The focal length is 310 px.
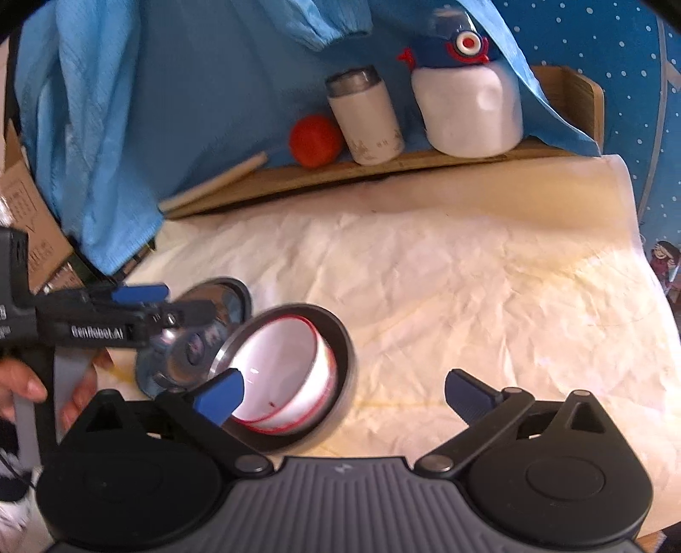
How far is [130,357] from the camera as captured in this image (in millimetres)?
370

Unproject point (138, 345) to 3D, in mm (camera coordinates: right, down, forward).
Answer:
(-122, 30, 157)

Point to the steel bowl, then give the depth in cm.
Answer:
(191, 340), 34.5 cm

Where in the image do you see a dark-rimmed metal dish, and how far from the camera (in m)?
(340, 335), 0.225 m

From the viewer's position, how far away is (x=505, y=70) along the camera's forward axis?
0.680 feet

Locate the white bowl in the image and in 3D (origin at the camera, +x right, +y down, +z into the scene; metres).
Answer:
(280, 365), at (-0.050, 0.056, 0.242)

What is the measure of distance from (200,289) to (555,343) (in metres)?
0.39

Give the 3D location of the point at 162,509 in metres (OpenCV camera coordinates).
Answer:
(-0.030, 0.036, 0.037)

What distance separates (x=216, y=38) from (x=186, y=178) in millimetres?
261

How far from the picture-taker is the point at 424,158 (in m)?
0.32

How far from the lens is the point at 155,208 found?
1.671 ft

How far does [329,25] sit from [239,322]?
0.31m

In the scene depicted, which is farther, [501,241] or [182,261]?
[182,261]

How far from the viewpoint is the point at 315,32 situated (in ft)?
0.69

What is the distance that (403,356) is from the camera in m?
0.25

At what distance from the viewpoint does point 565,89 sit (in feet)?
0.83

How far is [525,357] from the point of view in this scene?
0.21 meters

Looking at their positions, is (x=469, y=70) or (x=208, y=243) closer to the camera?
(x=469, y=70)

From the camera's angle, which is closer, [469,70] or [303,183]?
[469,70]

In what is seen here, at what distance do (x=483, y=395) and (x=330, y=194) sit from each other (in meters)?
0.39
